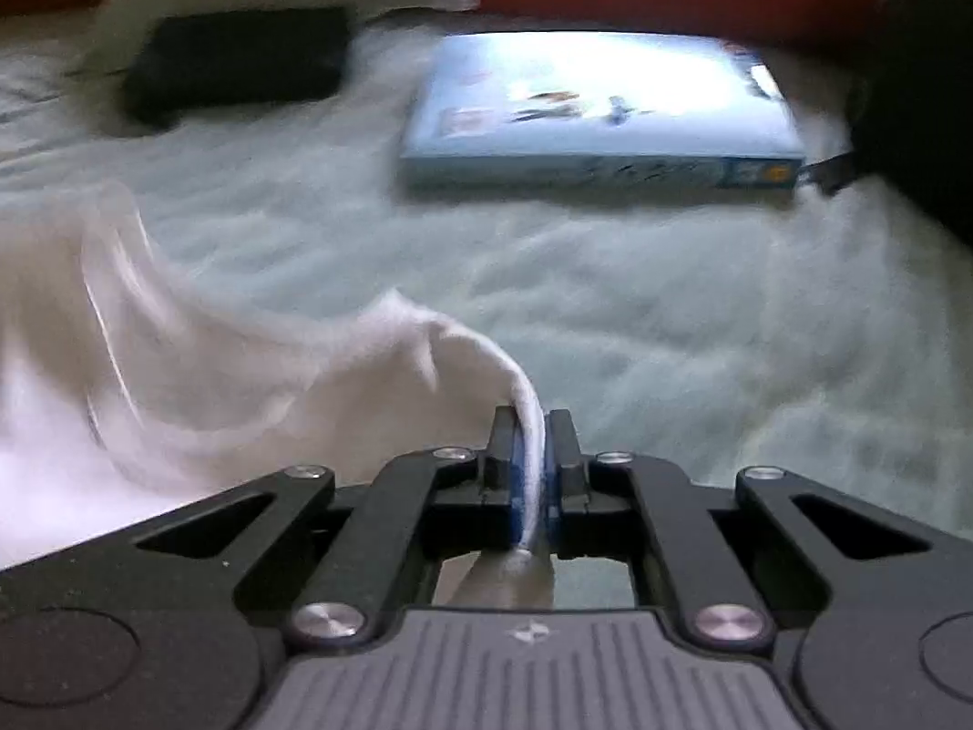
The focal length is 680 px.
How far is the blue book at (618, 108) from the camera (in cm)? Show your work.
Physical size ~ 26.4 cm
Edges: (415, 106), (789, 111)
Size in pixels = sqrt((789 - 415)**2 + (111 - 106)**2) = 374 px
Distance = focal length * physical size / size in pixels = 680 * 26.4 / 374 = 48.0 cm
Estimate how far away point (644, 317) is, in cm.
34.0
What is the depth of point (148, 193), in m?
0.433
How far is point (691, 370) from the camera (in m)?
0.315
